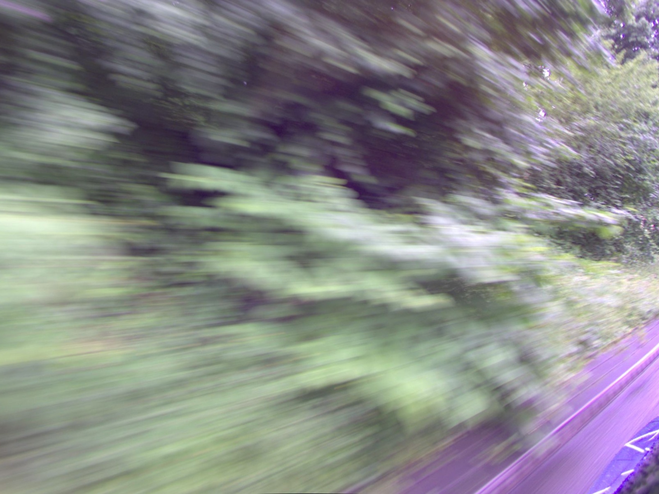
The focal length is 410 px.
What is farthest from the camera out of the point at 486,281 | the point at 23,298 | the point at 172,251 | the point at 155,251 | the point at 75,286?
the point at 155,251

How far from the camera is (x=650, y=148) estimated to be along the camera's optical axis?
13207 mm

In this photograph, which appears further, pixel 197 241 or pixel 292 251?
pixel 197 241

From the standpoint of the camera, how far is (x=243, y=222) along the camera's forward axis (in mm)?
3686

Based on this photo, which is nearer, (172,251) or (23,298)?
(23,298)

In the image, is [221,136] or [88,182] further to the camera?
[88,182]

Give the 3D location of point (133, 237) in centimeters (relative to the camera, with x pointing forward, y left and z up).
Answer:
(389, 191, 9)

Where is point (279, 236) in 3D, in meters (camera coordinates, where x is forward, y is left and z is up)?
(3.24, 0.41, 0.08)

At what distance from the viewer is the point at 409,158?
5632 millimetres

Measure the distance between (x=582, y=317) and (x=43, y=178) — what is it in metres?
7.16

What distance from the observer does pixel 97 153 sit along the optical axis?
4005 mm

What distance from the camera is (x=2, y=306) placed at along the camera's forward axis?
301cm

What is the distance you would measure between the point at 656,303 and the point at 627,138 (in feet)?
25.8

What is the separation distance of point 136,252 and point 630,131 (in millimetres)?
14760

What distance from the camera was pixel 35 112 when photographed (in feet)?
10.5

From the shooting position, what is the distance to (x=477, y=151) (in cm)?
413

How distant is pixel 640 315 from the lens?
21.7ft

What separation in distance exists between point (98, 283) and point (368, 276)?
2.31 m

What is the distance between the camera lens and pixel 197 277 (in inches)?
173

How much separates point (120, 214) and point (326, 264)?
2.56m

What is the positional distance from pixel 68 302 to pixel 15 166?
1.17 meters

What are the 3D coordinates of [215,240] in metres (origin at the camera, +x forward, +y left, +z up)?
(4.24, 1.20, 0.07)

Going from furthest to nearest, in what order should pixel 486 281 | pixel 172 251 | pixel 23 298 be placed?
pixel 172 251 > pixel 486 281 > pixel 23 298
